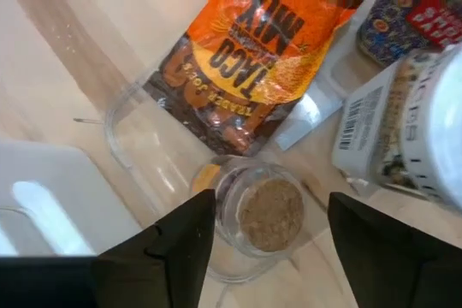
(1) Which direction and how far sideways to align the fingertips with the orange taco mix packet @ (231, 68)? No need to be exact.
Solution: Just about 2 centimeters to the left.
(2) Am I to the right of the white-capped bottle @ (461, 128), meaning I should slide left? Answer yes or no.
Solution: no
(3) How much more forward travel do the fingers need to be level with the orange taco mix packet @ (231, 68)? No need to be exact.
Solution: The orange taco mix packet @ (231, 68) is 7 centimeters ahead.
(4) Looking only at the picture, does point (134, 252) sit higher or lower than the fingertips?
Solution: Point (134, 252) is lower in the picture.
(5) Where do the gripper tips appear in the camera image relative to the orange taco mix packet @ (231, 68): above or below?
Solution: In the camera image, the gripper tips are below the orange taco mix packet @ (231, 68).
